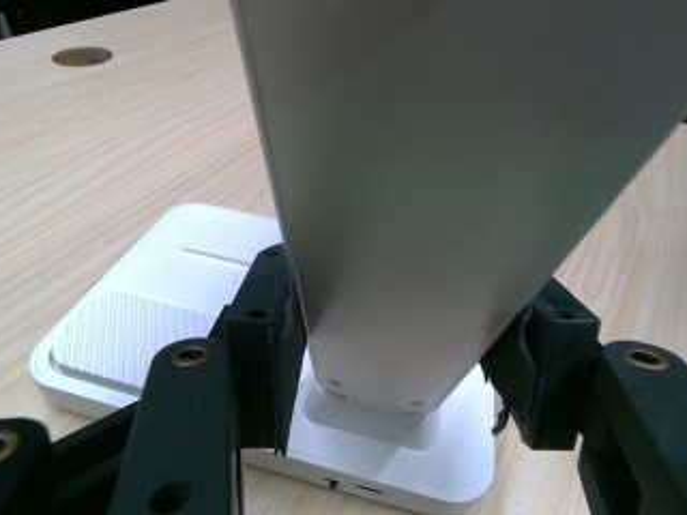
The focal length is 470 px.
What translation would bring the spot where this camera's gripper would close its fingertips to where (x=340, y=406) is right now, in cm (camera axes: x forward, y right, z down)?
(4.6, -1.3, 4.4)

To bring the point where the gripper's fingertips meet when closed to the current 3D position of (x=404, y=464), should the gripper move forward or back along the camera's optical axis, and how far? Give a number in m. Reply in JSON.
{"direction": "forward", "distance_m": 0.033}

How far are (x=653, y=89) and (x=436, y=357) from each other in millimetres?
65

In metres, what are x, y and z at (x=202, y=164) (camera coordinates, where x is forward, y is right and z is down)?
(0.305, -0.091, -0.061)

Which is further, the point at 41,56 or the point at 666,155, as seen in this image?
the point at 41,56

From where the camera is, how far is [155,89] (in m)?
0.382

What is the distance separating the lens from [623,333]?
0.223 meters

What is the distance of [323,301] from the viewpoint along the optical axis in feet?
0.275

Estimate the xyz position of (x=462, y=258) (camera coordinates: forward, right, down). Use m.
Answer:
(0.064, 0.016, 0.000)

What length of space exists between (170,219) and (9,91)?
0.817 feet

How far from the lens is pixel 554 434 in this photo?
80mm

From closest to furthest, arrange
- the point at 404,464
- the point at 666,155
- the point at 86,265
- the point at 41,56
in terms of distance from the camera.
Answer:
the point at 404,464, the point at 86,265, the point at 666,155, the point at 41,56

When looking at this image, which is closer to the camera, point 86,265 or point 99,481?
point 99,481

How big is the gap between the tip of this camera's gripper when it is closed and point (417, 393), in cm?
3.2

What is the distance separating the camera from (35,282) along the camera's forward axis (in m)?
0.220

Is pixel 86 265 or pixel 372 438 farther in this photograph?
pixel 86 265

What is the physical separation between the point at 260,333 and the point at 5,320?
185 millimetres

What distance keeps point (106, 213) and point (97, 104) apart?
0.142 metres

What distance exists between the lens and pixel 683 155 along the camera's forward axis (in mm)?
366

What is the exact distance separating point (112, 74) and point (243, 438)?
1.348ft

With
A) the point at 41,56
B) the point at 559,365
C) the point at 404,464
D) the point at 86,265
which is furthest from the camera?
the point at 41,56

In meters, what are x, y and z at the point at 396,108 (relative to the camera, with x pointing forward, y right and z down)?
(0.045, 0.005, -0.014)

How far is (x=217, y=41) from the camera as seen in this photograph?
474 millimetres

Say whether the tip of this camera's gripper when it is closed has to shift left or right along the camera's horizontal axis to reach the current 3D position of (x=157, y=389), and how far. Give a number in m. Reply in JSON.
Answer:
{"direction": "left", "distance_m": 0.037}

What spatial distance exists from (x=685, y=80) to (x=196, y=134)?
1.089 ft

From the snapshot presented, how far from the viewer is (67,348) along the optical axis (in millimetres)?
173

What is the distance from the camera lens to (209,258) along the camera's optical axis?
0.210 m
